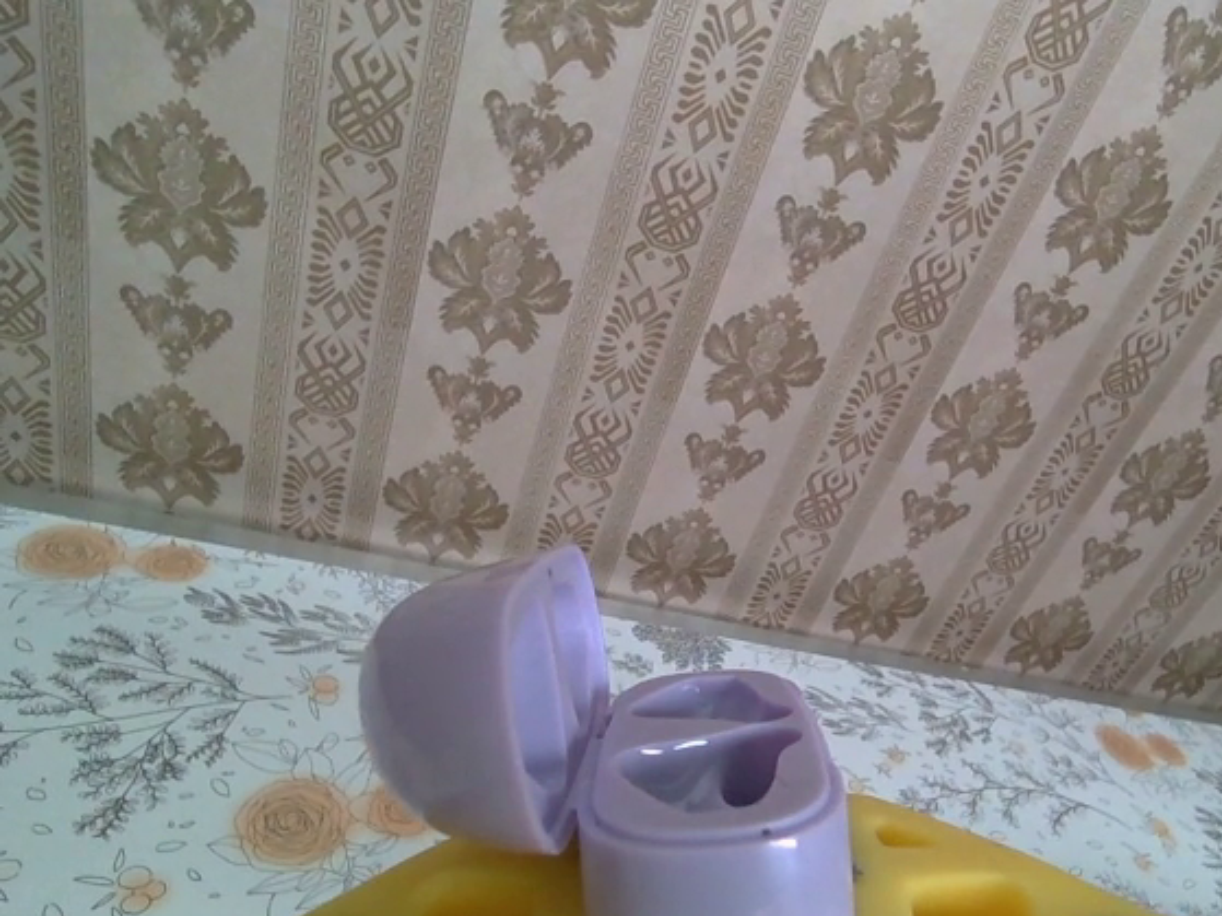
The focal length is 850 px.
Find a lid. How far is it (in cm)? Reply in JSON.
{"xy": [484, 676], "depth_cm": 6.3}
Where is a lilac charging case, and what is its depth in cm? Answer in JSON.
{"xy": [696, 788], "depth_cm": 7.3}
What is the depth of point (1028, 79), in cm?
39.6
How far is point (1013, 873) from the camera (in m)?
0.072
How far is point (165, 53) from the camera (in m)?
0.345
